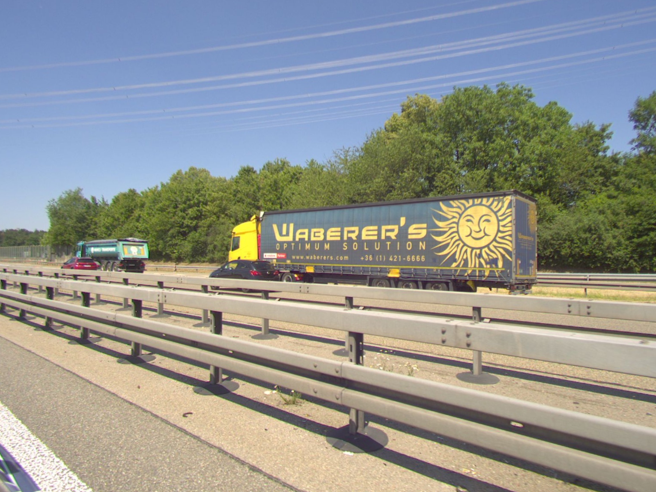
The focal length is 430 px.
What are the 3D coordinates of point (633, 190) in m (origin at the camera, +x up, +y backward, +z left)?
(4.20, -32.64, -23.76)

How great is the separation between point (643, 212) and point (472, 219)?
23.3 m

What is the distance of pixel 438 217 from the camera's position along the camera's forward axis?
646 inches

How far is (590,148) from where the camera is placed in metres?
37.2

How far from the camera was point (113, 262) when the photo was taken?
39.7 meters

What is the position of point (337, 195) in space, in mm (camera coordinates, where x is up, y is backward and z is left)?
(4903, -42953, -999)

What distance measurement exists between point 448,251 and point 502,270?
2201 millimetres

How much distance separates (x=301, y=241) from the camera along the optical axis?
21240mm

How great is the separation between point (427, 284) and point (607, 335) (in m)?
8.68

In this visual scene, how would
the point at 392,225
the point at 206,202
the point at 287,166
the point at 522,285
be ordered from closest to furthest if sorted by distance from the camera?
the point at 522,285
the point at 392,225
the point at 206,202
the point at 287,166

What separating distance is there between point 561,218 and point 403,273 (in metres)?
6.11

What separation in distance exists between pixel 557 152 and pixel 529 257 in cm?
2634

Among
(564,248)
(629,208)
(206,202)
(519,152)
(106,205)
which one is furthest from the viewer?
(106,205)

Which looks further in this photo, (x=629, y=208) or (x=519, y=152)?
(x=519, y=152)

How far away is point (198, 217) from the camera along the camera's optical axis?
60.5 m

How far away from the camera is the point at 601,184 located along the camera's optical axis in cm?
3630

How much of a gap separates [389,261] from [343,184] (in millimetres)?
35635

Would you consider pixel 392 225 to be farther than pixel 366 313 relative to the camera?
Yes

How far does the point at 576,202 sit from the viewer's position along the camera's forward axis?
14.7 meters

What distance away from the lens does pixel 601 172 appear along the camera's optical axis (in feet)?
119

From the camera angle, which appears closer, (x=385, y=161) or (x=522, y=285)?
(x=522, y=285)

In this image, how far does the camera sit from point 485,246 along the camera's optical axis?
49.6 ft

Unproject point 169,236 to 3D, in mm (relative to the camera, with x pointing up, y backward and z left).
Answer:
(1304, -60749, 22259)
